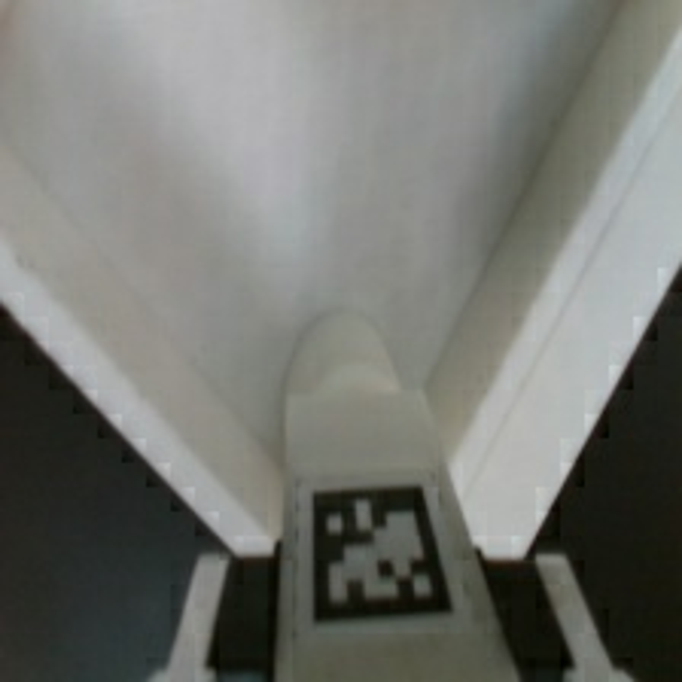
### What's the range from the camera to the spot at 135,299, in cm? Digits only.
12.4

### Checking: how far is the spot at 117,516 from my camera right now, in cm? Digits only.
13.6

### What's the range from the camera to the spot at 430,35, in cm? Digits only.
12.5

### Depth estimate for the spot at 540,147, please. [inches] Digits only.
5.3

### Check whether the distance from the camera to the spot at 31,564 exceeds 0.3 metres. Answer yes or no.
no

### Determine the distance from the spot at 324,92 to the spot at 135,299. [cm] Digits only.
5.7

